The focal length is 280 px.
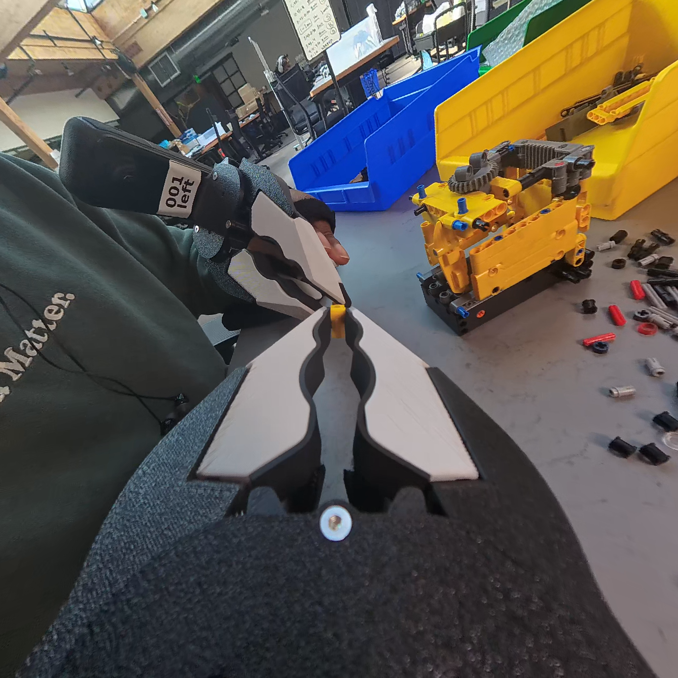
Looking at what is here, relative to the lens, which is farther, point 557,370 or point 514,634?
point 557,370

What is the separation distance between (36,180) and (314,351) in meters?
0.340

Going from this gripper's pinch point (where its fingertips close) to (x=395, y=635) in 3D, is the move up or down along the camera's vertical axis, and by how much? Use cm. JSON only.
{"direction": "down", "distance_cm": 5.6}

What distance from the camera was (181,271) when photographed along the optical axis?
391 mm

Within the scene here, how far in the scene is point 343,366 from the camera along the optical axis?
26.9 cm

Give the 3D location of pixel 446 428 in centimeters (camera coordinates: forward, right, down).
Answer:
(7.4, 2.8, 2.3)

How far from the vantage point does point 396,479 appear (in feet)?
0.223

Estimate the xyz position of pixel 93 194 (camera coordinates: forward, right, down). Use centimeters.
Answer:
(16.7, -14.4, -8.5)

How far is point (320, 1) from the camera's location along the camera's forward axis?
5.335ft

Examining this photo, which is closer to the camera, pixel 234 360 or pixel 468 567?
pixel 468 567

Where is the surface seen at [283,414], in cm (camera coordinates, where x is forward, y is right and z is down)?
(7.8, -1.5, 2.1)

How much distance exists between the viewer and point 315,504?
0.635 feet

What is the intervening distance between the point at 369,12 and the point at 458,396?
345.2 cm

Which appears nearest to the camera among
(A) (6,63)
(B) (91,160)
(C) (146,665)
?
(C) (146,665)

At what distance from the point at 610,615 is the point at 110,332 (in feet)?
1.034

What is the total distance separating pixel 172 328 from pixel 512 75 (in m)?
0.487

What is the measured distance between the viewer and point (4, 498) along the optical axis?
165mm

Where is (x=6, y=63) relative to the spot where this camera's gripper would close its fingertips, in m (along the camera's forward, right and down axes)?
(3.887, -4.717, -3.895)

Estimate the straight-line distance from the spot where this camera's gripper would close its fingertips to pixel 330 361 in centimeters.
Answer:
13.3

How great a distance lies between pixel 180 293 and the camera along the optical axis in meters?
0.393

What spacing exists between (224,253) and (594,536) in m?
0.274

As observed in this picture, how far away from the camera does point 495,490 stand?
6.1cm

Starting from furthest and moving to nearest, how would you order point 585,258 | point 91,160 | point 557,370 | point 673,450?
point 585,258 > point 557,370 > point 91,160 > point 673,450

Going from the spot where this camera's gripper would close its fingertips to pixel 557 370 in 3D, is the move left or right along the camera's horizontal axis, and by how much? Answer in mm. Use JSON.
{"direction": "right", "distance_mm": 140}

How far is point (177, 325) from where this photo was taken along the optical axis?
12.39 inches

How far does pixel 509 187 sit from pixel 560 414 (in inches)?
5.40

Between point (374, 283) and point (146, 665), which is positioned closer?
point (146, 665)
